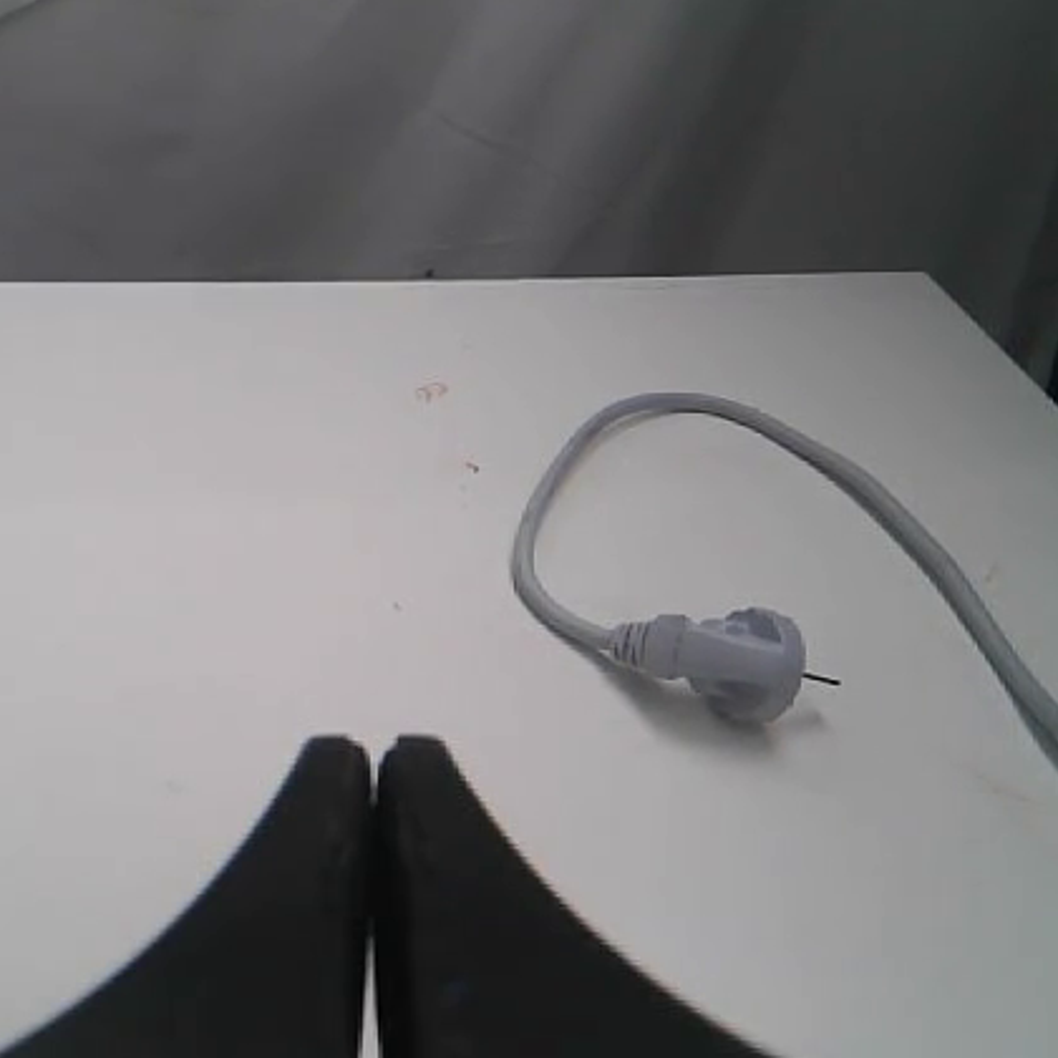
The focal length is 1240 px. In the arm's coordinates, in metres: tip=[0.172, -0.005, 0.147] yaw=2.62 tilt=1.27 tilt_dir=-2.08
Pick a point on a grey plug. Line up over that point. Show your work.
Grey plug: pixel (741, 658)
Where the gripper would land: below the picture
Error right in the picture ~ 0.109 m
Error up in the picture ~ 0.188 m
Picture right, in the arm's axes = (cos(yaw), sin(yaw)) = (cos(2.62), sin(2.62)) = (-0.867, 0.498)
Picture up, in the arm's axes = (-sin(yaw), cos(yaw)) = (-0.498, -0.867)
Move = error right * picture right + error up * picture up = 0.109 * (-0.867, 0.498) + 0.188 * (-0.498, -0.867) = (-0.188, -0.109) m
Goal = tip + move = (0.172, -0.005) + (-0.188, -0.109) = (-0.016, -0.114) m
Length of the move = sqrt((-0.188)**2 + (-0.109)**2) = 0.217 m
Lined up already (within 0.02 m)? 0.217 >= 0.02, so no
